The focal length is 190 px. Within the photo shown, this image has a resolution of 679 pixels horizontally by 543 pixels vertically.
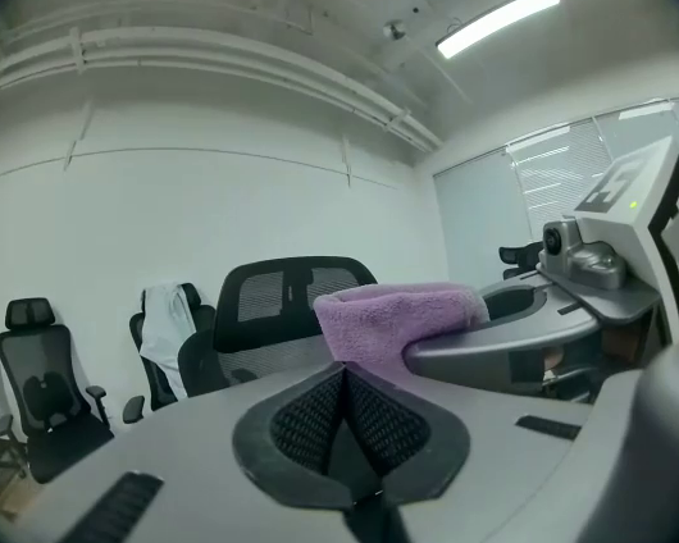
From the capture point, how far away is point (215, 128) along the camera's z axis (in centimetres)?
118.1

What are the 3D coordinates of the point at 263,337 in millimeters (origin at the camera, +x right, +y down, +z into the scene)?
(-149, 129, 357)

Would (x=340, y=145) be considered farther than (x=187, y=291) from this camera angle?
Yes

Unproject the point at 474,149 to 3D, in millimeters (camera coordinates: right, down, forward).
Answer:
(1670, -1518, 1873)

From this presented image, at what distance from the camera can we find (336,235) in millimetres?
1719

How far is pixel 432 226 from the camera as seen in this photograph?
2.485 metres

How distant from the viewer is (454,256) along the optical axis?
7.597 ft

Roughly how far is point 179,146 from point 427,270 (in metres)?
2.893

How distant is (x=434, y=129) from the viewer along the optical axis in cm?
222.3

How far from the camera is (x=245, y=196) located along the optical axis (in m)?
1.301

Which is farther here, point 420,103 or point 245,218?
point 420,103

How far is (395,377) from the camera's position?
8.7 cm

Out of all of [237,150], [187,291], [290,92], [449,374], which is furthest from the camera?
[290,92]

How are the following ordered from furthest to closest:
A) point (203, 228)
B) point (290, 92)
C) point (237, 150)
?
point (290, 92) > point (237, 150) > point (203, 228)

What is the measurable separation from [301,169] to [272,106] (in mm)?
745

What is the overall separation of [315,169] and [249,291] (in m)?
1.661

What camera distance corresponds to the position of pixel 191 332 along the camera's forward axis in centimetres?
91.9

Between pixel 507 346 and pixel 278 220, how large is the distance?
60.40 inches

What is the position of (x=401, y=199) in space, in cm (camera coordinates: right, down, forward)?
(80.2, -93.8, 235.7)

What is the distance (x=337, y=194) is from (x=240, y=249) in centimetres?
103.6

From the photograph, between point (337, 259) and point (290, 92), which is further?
point (290, 92)

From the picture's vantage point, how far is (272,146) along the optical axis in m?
1.450

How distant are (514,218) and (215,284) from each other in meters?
2.871
